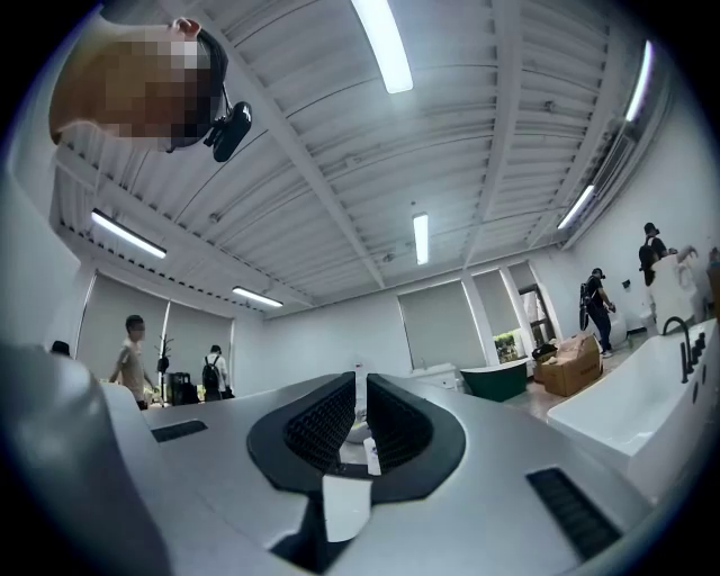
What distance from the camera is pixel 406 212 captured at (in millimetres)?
2098

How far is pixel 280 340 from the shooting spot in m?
4.460

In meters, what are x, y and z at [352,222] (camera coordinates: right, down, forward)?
(-0.108, -0.914, 2.164)

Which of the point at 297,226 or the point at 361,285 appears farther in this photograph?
the point at 361,285

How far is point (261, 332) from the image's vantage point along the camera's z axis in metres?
4.583

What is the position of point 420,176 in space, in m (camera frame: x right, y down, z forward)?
(0.655, -1.267, 1.607)

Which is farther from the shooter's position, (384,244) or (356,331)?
(356,331)

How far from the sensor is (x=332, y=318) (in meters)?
4.227

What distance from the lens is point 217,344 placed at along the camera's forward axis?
3.375 metres

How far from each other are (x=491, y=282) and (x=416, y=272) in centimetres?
178.7

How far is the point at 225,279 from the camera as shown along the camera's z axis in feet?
9.401

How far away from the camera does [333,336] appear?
4054 mm

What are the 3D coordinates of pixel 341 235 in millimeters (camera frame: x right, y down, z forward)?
(-280, -796, 2374)

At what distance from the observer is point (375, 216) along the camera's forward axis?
2.119 m

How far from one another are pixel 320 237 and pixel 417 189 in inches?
57.08

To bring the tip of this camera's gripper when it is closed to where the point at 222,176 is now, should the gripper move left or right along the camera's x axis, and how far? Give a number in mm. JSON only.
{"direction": "left", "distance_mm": 1355}

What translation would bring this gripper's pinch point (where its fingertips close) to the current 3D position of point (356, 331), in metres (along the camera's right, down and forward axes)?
(-0.105, 0.911, 3.838)

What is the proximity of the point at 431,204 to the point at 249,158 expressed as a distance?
212.5 cm

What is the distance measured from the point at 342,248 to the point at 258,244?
1283 millimetres

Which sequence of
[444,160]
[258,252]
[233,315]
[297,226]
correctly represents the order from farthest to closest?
[233,315] → [258,252] → [297,226] → [444,160]

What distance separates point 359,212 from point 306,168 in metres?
0.904

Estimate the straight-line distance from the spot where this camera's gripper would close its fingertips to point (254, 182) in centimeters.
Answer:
201.4

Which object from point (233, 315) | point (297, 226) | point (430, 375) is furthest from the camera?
point (233, 315)

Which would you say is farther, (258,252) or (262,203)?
(258,252)

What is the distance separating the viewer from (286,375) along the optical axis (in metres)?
4.058

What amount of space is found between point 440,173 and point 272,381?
18.761ft

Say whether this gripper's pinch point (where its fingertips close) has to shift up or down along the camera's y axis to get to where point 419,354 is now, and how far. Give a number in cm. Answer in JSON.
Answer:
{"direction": "down", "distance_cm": 132.8}
